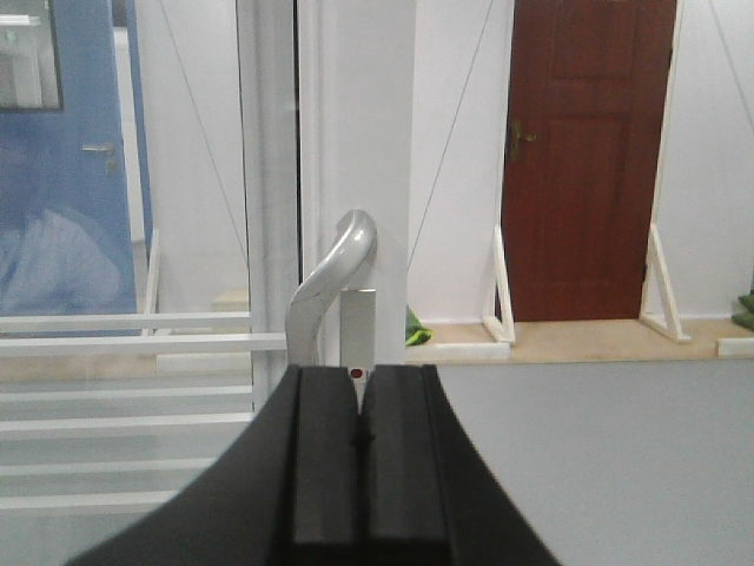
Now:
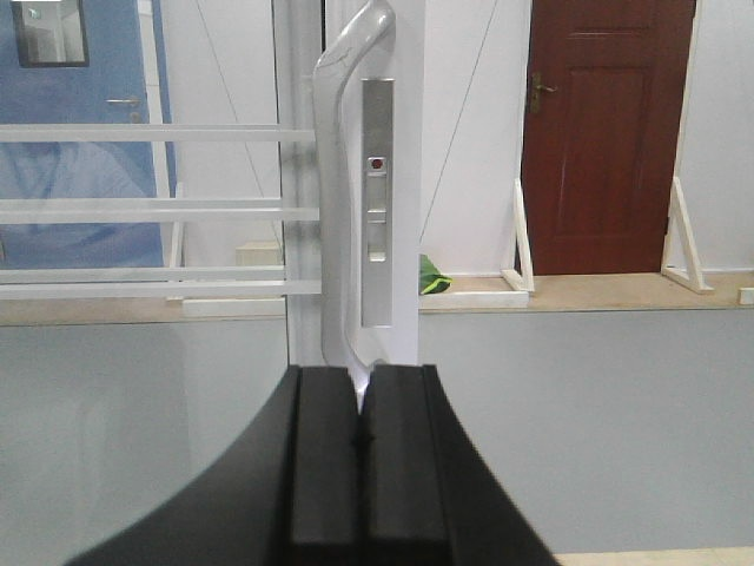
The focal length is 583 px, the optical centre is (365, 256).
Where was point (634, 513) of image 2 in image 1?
out of view
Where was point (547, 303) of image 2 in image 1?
[528, 355]
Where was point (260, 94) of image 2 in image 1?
[228, 289]
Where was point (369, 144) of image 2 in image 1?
[346, 359]
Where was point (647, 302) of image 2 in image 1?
[627, 352]
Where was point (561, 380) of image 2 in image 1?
[543, 444]
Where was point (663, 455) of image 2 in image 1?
[647, 534]
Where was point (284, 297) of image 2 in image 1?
hidden
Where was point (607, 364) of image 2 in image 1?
[589, 426]
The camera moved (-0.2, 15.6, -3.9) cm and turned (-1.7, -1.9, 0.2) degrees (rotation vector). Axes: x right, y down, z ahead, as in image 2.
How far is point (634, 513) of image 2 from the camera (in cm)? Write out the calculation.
Match in image 1: out of view, so can't triangulate
Depth ~ 144.2 cm
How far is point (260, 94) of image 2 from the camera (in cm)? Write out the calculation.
Match in image 1: (228, 289)
Lens distortion: small
Corrected for the turn = (228, 289) rotated by (1.7, 1.9, -0.2) degrees = (248, 272)
Disparity in y = 272 - 94 = 178 px
Pixels from centre = 272 - 256 = 16 px
Depth = (focal length * move down - pixels from centre * move ahead) / disparity = (583 * 15.6 - 16 * (-3.9)) / 178 = (9094.8 - (-62.4)) / 178 = 9157.2 / 178 = 51.4 cm
